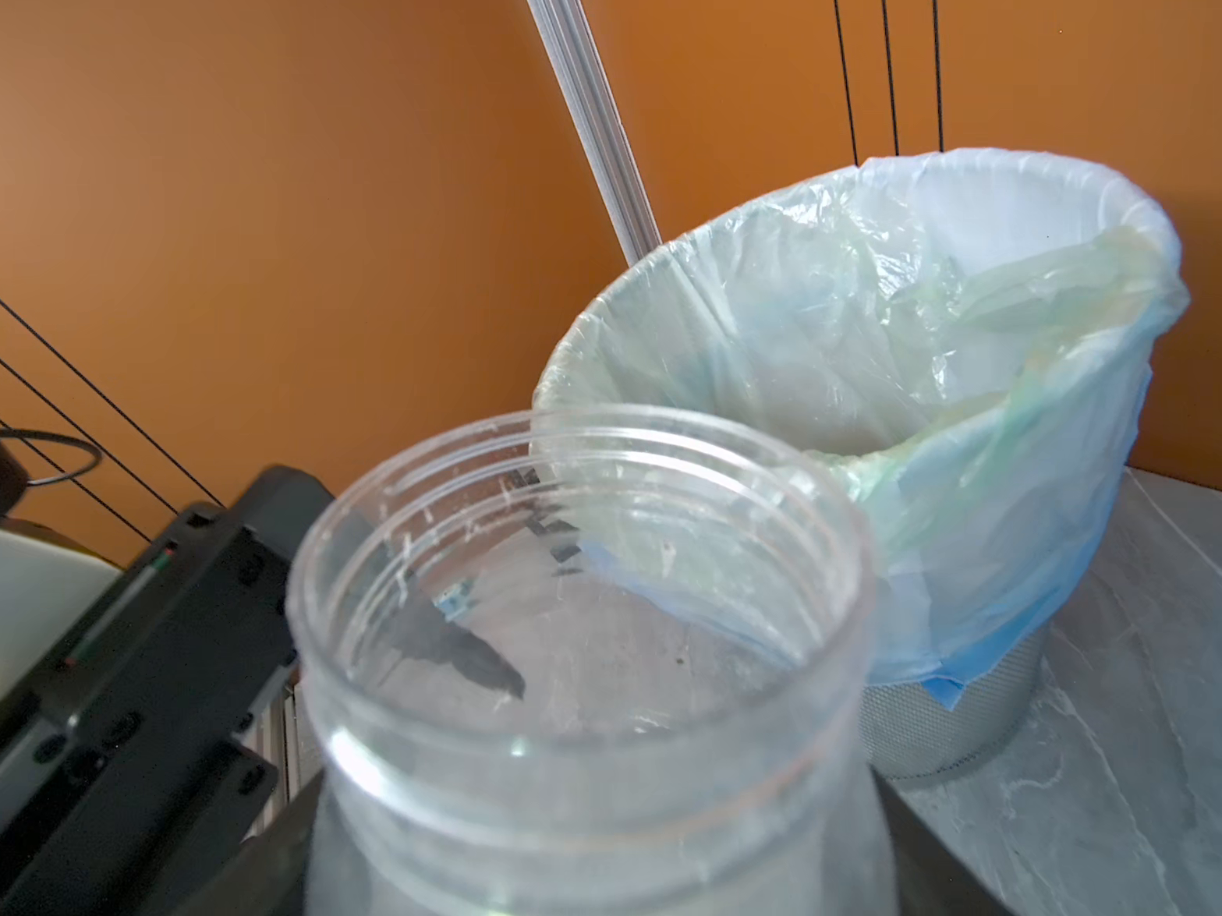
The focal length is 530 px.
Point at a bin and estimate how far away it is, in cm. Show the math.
Location: (919, 252)
Edges: (749, 202), (1090, 562)
Apparent span = √((1090 − 749)² + (562 − 202)²) = 496 px
True span ≈ 25.8 cm
Distance = focal length × true span ÷ apparent span = 530 × 25.8 ÷ 496 = 27.6 cm
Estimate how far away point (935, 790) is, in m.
0.322
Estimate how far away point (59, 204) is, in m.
0.476
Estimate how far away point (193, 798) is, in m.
0.137
